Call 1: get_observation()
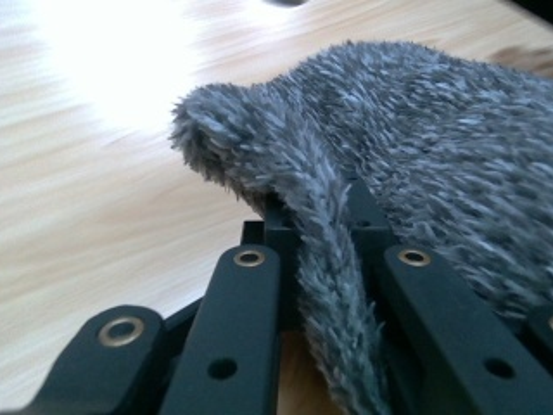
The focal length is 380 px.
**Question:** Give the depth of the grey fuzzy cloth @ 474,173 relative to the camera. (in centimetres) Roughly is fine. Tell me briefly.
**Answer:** It's about 10 cm away.

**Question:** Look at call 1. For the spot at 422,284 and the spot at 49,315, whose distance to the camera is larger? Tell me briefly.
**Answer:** The spot at 49,315 lies farther out.

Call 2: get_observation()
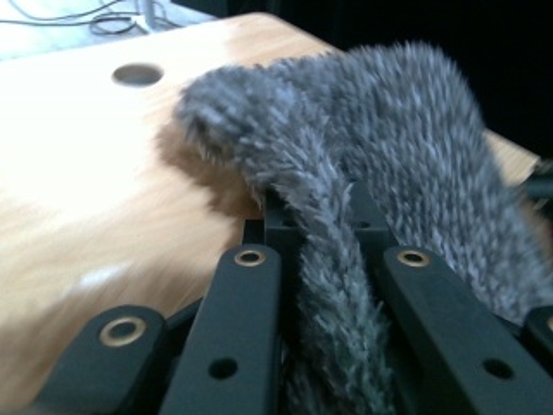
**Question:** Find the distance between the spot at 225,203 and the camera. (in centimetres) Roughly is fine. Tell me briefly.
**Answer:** I'd say 28 cm.

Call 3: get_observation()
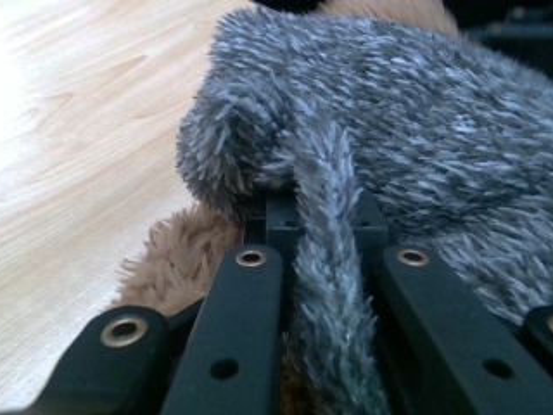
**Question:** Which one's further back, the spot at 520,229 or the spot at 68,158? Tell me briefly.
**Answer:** The spot at 68,158 is further.

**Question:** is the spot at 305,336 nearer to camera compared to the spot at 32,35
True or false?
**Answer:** True.

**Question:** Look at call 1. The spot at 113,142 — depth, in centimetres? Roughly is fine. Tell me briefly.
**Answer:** Approximately 25 cm.

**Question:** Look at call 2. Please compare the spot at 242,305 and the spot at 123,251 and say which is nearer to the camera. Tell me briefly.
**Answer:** Pretty sure it's the spot at 242,305.

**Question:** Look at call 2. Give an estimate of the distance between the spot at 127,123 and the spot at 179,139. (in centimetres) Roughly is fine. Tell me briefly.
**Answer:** Somewhere around 5 cm.

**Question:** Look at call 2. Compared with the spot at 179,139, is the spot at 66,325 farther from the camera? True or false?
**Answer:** False.

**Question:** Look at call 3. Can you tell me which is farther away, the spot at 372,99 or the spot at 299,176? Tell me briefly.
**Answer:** The more distant is the spot at 372,99.

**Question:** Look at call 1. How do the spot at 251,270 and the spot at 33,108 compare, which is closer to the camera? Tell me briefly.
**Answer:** I'd say the spot at 251,270.

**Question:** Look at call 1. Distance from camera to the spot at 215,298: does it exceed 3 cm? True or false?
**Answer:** True.

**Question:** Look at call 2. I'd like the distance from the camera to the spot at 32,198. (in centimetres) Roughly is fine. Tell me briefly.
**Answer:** Roughly 26 cm from the viewpoint.

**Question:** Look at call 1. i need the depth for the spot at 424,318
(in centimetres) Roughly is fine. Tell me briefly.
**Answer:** Somewhere near 6 cm.

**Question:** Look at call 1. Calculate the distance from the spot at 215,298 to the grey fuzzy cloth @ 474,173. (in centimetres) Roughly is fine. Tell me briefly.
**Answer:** Best guess: 8 cm.

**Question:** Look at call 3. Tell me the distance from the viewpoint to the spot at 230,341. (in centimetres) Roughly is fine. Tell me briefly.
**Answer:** That's 6 cm.

